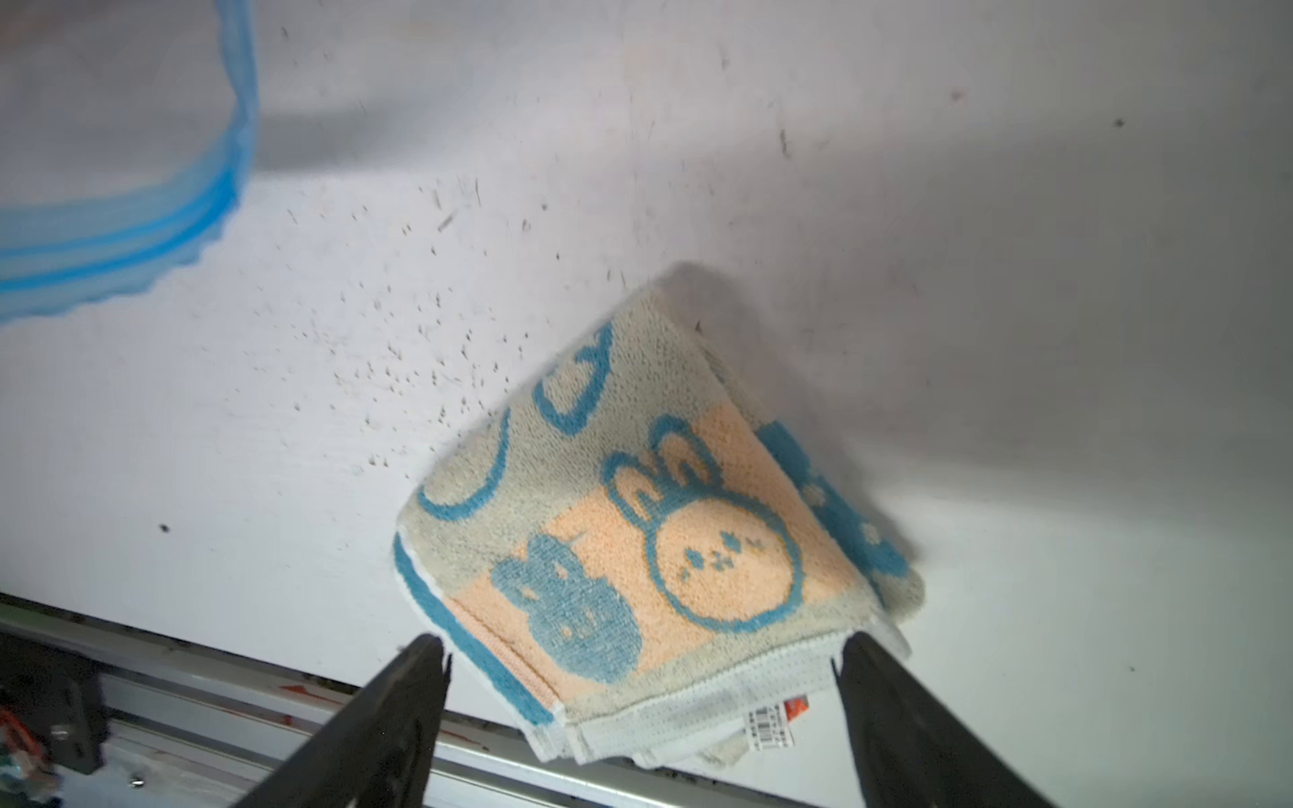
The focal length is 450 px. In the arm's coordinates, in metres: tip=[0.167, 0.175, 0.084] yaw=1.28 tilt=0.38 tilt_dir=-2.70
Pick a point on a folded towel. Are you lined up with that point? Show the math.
Folded towel: pixel (650, 531)
Where the gripper would land: (687, 540)
Gap right in the picture ≈ -0.013 m
Gap up in the picture ≈ 0.000 m
Picture right, in the arm's axes = (cos(yaw), sin(yaw)) = (cos(1.28), sin(1.28)) = (0.287, 0.958)
Picture up, in the arm's axes = (-sin(yaw), cos(yaw)) = (-0.958, 0.287)
Move = gap right * picture right + gap up * picture up = -0.013 * (0.287, 0.958) + 0.000 * (-0.958, 0.287) = (-0.004, -0.012) m
New position = tip + move = (0.167, 0.175) + (-0.004, -0.012) = (0.163, 0.163) m
Length of the move = sqrt((-0.004)^2 + (-0.012)^2) = 0.013 m
Lined up (within 0.02 m)? 0.013 < 0.02, so yes
